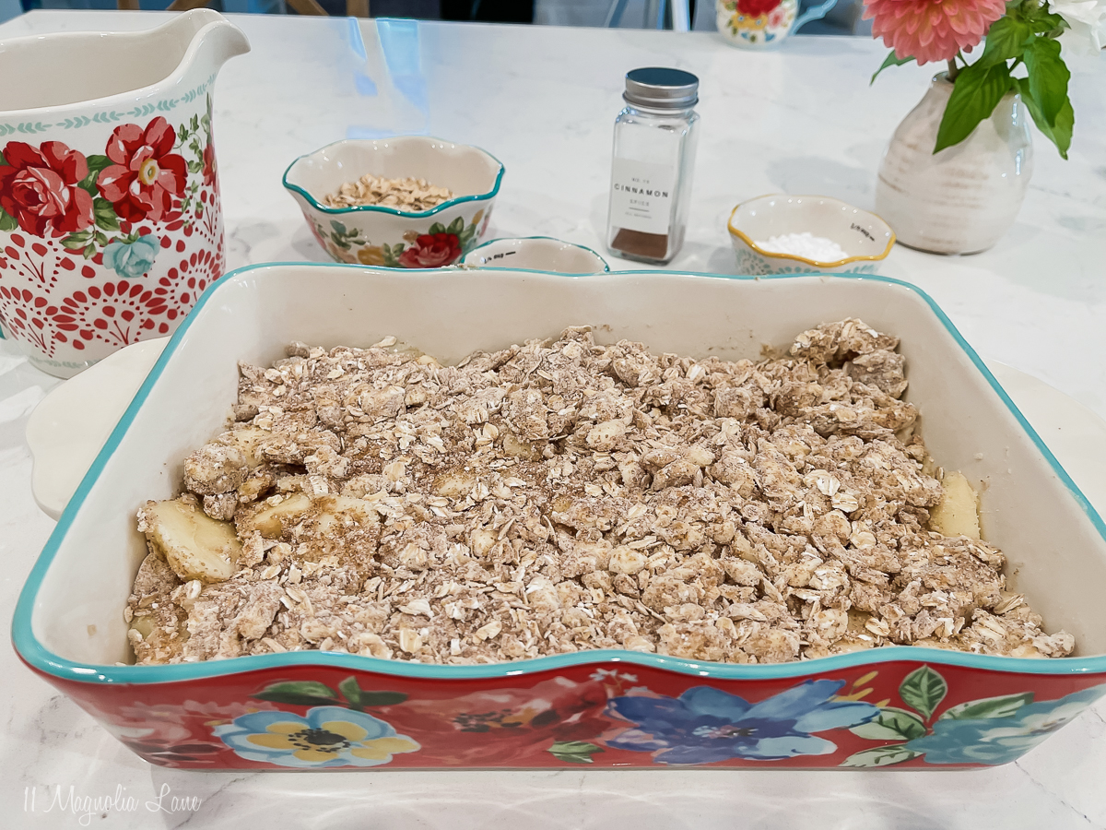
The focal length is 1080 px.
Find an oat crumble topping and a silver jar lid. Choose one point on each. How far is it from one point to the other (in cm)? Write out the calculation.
Oat crumble topping: at (570, 513), depth ≈ 41.4 cm
Silver jar lid: at (662, 88), depth ≈ 54.2 cm
Gap in the image plane ≈ 20.6 cm
Depth gap = 54.2 - 41.4 = 12.8 cm
Distance = √(gap in the image plane² + depth gap²) = √(20.6² + 12.8²) = 24.3 cm
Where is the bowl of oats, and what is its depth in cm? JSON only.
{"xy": [396, 199], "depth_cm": 58.7}
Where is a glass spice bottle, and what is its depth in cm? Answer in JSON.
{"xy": [653, 164], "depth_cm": 57.0}
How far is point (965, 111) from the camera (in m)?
0.572
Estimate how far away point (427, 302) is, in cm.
47.8
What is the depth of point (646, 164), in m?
0.571
